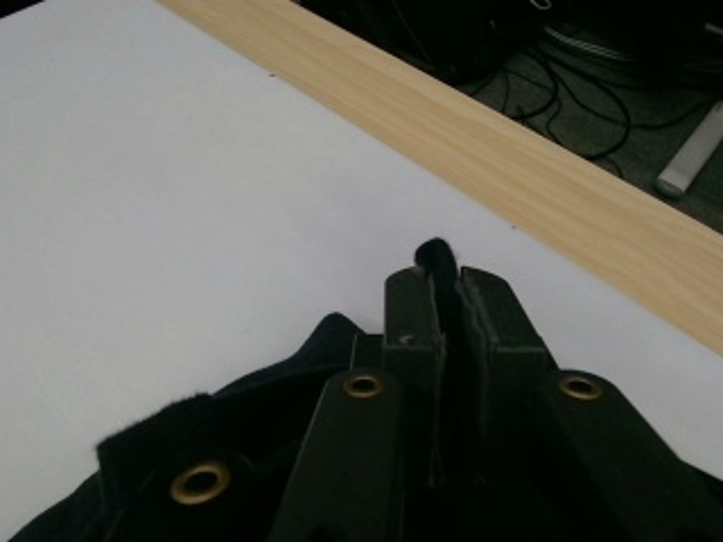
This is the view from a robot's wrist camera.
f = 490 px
<question>Depth check: which is nearer the camera, the spot at pixel <14, 55> or the spot at pixel <640, 93>?</question>
<answer>spot at pixel <14, 55></answer>
<question>Of the two, the spot at pixel <532, 156> and the spot at pixel <367, 75>, which is closest to the camera?</question>
<answer>spot at pixel <532, 156></answer>
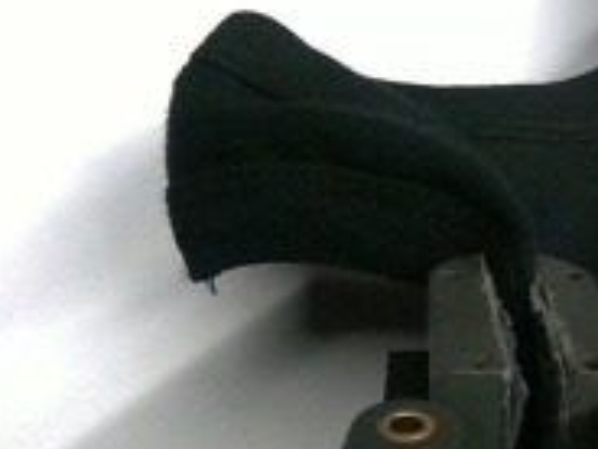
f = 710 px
<question>Depth check: which is nearer the camera, the spot at pixel <30, 401> or the spot at pixel <238, 203>?</question>
<answer>spot at pixel <238, 203></answer>
<question>Of the two, the spot at pixel <290, 112> and the spot at pixel <86, 245>, which is closest to the camera?</question>
<answer>spot at pixel <290, 112></answer>
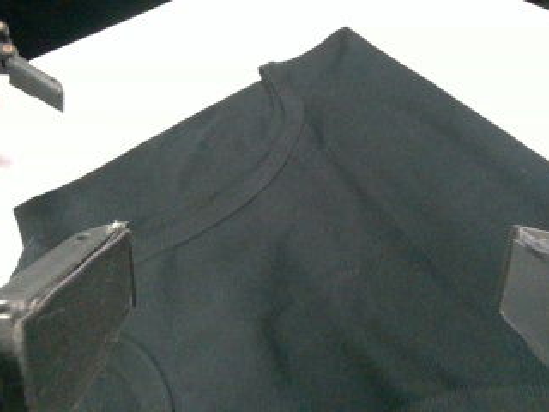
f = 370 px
<question>Depth check: which is nearer the camera, the spot at pixel <318, 50> or the spot at pixel <213, 244>?</question>
<answer>spot at pixel <213, 244></answer>
<question>Of the two, the spot at pixel <369, 199> and the spot at pixel <254, 119>, which is closest to the camera?</question>
<answer>spot at pixel <369, 199></answer>
